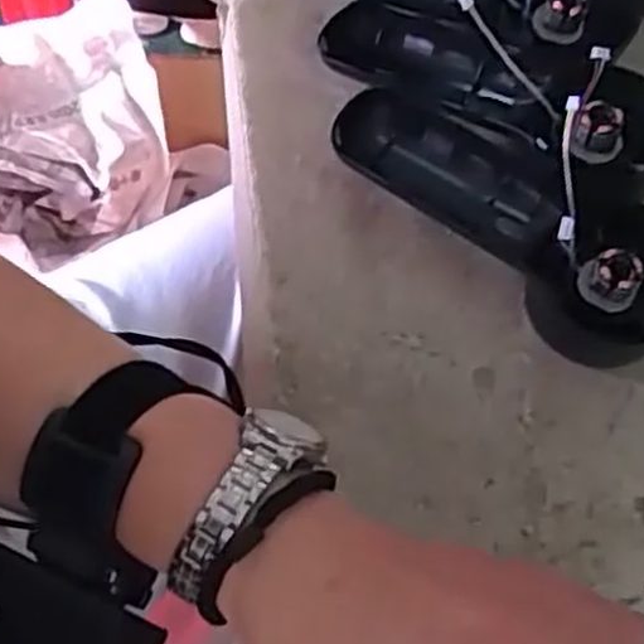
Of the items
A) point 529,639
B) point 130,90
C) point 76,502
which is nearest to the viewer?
point 529,639

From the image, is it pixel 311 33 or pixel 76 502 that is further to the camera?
pixel 311 33

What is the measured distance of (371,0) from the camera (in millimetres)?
414

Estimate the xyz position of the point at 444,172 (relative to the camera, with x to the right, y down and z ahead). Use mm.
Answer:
(49, -60, 379)

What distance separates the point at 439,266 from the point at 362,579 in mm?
163

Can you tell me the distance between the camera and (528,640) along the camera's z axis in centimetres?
23.6

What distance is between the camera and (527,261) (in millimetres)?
368

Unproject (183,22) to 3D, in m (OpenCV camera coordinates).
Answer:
(-0.193, -0.417, 1.297)

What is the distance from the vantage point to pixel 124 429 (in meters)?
0.291

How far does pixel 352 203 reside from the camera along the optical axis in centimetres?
38.8

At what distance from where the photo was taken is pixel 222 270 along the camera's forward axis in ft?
1.814

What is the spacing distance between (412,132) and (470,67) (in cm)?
5.1

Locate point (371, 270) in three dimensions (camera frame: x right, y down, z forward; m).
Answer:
(0.020, -0.021, 0.382)

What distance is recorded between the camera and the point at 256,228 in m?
0.387

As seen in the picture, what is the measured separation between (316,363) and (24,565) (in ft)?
0.412

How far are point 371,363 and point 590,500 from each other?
0.095 m

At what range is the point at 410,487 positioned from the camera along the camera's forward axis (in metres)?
0.350

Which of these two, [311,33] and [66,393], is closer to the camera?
[66,393]

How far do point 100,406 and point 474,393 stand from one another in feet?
0.479

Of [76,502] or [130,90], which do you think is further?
[130,90]

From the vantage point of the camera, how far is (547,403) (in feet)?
1.208

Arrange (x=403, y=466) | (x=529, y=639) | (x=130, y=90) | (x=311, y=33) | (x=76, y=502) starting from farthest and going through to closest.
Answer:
(x=130, y=90) > (x=311, y=33) > (x=403, y=466) > (x=76, y=502) > (x=529, y=639)

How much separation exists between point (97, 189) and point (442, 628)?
2.304 ft
